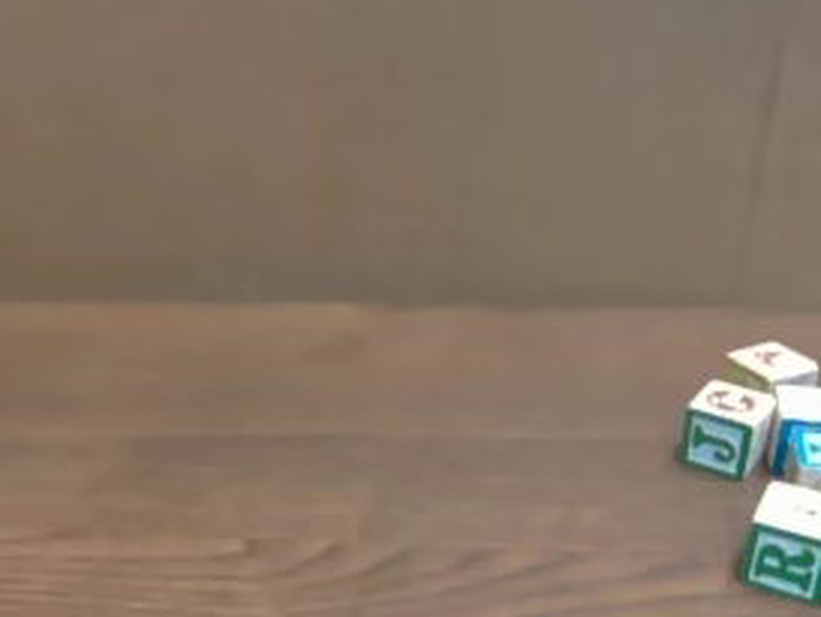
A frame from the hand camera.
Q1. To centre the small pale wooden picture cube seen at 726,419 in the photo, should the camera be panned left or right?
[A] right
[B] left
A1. [A] right

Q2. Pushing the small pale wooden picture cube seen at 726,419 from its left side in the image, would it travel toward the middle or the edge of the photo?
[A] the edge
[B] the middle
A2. [A] the edge

